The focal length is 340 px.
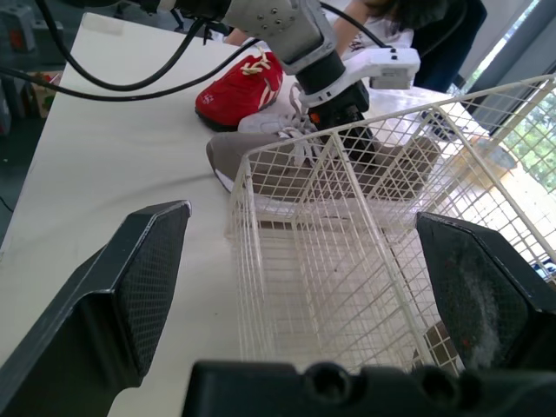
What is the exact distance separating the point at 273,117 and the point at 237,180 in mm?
174

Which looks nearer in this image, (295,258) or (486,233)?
(486,233)

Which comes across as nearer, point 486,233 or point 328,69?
point 486,233

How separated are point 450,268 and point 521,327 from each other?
23 millimetres

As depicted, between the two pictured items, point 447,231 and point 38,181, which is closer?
point 447,231

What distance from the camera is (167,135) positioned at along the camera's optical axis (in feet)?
1.356

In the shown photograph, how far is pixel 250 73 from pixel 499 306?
1.446 ft

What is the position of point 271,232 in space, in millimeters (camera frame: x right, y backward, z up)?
(-5, -345, -23)

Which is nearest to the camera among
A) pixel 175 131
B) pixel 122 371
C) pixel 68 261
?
pixel 122 371

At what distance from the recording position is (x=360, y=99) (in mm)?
351

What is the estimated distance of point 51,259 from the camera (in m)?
0.275

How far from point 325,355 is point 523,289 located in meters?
0.241

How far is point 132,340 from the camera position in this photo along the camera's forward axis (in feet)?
0.213

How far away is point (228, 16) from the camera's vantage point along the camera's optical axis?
0.282m

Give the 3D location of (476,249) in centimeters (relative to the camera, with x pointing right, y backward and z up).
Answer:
(4.2, -7.2, -0.9)

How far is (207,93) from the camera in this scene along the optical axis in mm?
434

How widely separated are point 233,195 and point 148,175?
123 millimetres

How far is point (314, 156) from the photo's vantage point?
1.102ft

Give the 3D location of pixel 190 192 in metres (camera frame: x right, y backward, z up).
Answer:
(-0.091, -0.360, 0.018)

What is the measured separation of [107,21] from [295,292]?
0.556 m

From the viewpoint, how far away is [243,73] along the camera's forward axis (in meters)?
0.449

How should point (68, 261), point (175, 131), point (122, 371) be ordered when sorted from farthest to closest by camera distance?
point (175, 131)
point (68, 261)
point (122, 371)

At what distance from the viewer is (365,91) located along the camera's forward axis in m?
0.359
